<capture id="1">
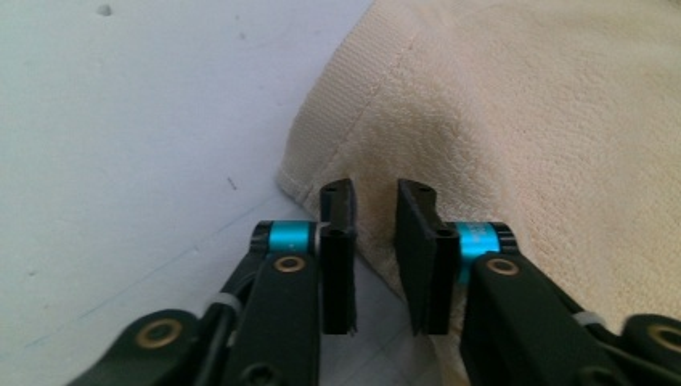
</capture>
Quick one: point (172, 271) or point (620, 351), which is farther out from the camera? Point (172, 271)
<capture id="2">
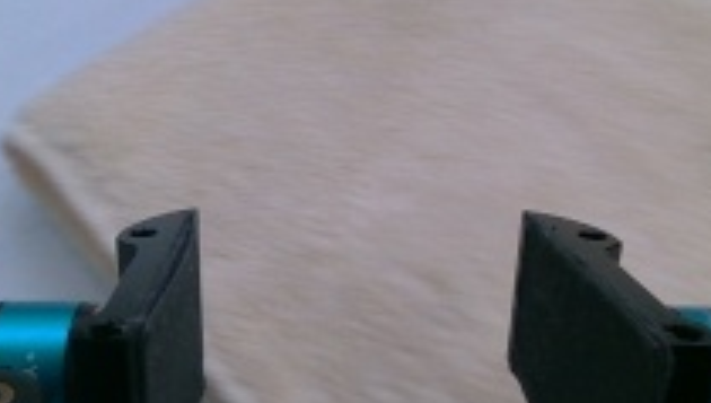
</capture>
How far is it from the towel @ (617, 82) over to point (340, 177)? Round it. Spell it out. Eight centimetres
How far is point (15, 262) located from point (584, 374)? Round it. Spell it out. Twelve centimetres
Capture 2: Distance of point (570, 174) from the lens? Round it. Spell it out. Nineteen centimetres
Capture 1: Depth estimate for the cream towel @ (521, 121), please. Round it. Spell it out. Fourteen centimetres
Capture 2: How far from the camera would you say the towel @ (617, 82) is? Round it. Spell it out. Twenty-one centimetres
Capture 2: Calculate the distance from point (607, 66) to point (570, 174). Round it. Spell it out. Four centimetres
